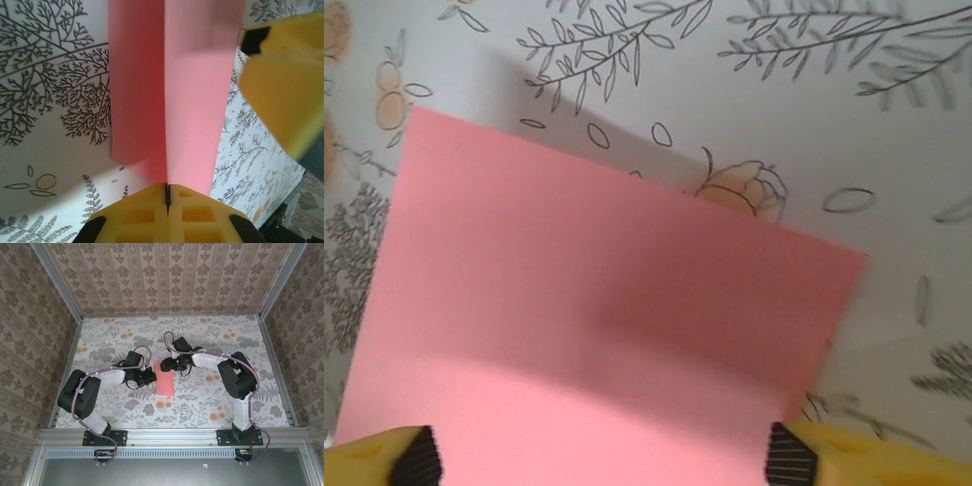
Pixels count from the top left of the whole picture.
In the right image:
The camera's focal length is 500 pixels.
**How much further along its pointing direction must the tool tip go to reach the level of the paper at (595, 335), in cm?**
1.9

